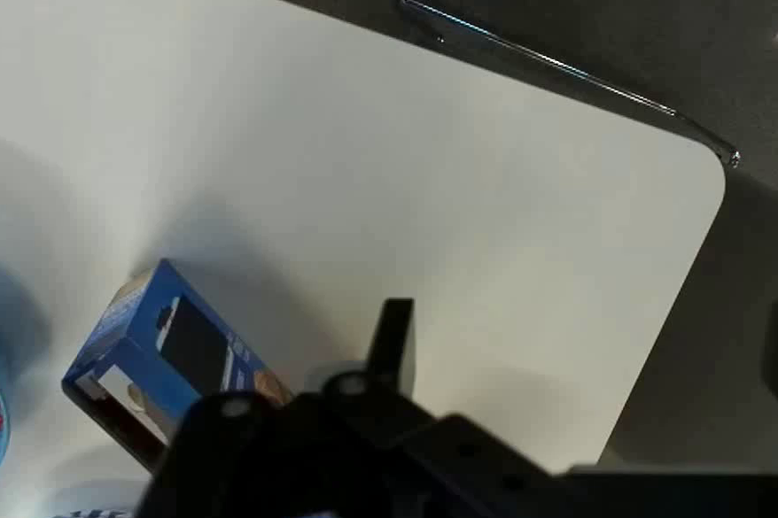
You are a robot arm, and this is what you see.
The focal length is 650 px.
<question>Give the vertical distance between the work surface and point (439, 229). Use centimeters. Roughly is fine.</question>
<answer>It's 0 cm up.</answer>
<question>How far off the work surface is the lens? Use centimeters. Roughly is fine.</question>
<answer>The camera is at 47 cm.</answer>
